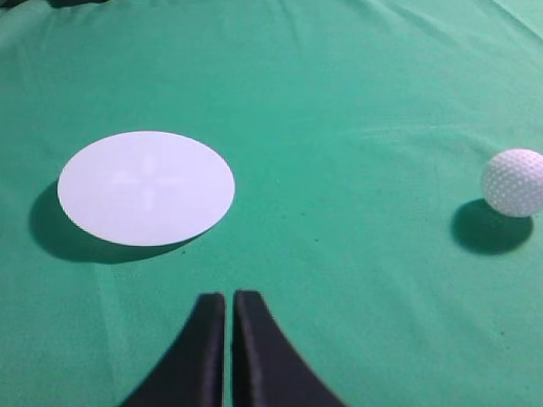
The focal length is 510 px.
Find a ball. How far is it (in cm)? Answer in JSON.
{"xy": [518, 182], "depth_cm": 29.0}
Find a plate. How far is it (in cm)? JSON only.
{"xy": [146, 187], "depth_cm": 35.0}
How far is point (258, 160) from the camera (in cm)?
37.8
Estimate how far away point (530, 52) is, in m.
0.48
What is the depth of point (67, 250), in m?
0.32
